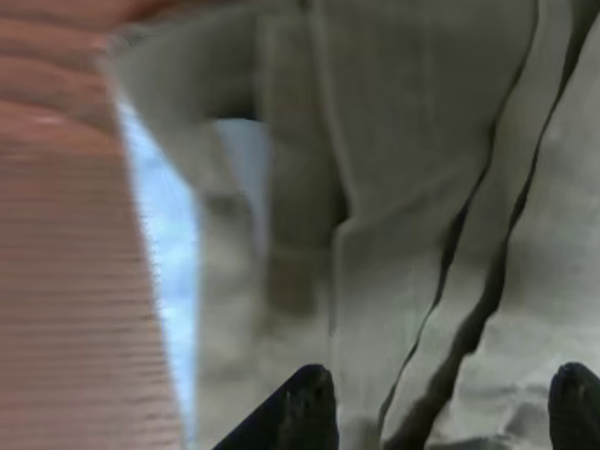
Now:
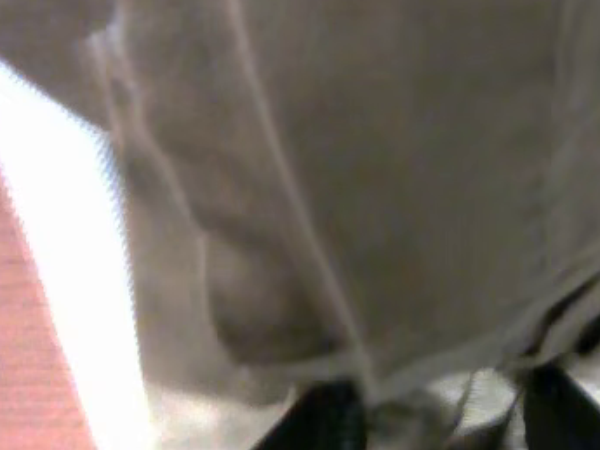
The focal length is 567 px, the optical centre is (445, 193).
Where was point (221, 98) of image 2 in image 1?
[223, 178]
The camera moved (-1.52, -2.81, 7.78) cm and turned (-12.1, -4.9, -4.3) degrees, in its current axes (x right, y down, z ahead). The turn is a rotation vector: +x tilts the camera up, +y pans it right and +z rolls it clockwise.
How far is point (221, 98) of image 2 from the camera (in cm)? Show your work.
Same point in image 1: (223, 178)
Lens distortion: small
Corrected for the turn = (223, 178) rotated by (12.1, 4.9, 4.3) degrees = (278, 43)
Disparity in x = 278 − 221 = 57 px
Pixels from centre = 278 − 445 = -167 px
Depth = (focal length × move right − pixels from centre × move ahead) / disparity = (567 × (-1.52) − (-167) × 7.78) / 57 = (-861.84 − (-1299.26)) / 57 = 437.42 / 57 = 7.7 cm
